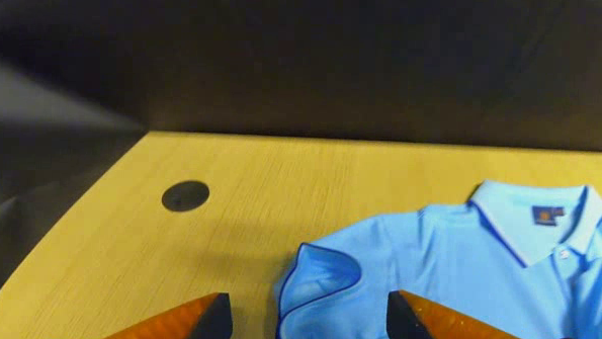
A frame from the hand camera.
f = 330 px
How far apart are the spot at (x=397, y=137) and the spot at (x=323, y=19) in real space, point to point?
approx. 7.3 in
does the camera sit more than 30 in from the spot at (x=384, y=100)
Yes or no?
no
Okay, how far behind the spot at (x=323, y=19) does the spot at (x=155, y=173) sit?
approx. 4.1 in
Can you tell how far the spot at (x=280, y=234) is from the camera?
approx. 11.3 in
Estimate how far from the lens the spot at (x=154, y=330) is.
approx. 4.1 in
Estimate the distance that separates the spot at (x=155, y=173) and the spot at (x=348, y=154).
approx. 9.1 in
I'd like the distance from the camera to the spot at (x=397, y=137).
approx. 14.8 in
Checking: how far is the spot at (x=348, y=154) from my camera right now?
approx. 14.8 in
